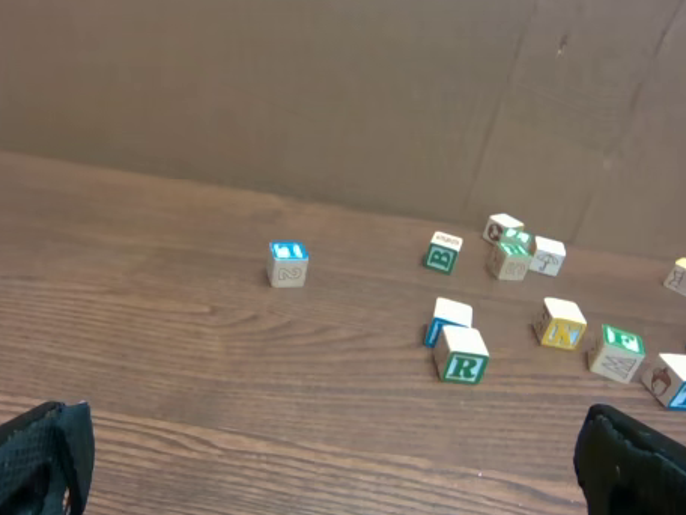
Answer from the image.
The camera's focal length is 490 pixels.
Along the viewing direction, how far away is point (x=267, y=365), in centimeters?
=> 35.3
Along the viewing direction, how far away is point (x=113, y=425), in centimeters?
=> 28.4
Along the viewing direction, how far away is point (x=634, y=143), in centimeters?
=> 58.8
